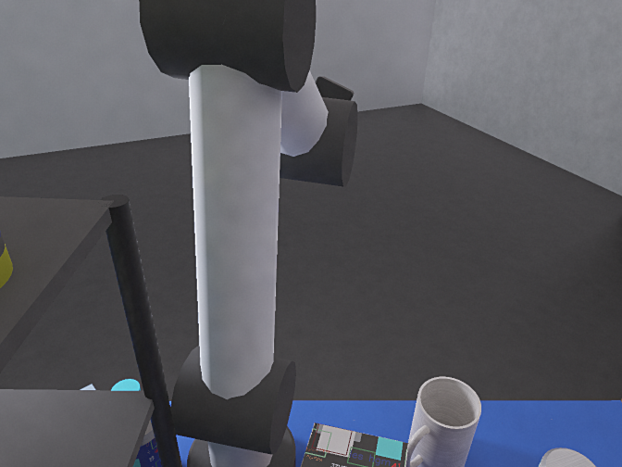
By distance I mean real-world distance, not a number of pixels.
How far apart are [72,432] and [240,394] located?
15.3cm

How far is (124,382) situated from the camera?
0.57 meters

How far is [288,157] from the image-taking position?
552 mm

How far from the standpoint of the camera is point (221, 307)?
1.552ft

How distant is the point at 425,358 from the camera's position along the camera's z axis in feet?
5.64

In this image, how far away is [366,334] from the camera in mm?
1817

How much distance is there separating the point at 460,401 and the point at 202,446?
1.118ft

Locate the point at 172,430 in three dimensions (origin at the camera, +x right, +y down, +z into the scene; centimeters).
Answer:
(-13.8, 19.8, 50.1)

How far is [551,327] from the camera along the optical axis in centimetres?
185.7

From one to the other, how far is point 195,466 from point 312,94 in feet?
1.51

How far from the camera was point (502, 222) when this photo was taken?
255.3cm

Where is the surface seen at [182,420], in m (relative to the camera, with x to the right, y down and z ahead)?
(-0.135, 0.198, 0.528)

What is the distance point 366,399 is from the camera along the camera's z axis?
5.131 feet

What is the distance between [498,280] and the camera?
6.942 feet

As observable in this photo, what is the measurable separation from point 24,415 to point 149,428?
148 mm

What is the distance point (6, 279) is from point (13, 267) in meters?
0.01

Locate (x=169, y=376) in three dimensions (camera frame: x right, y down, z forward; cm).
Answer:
(-46.3, 47.3, 164.7)

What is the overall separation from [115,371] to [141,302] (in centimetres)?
141.6
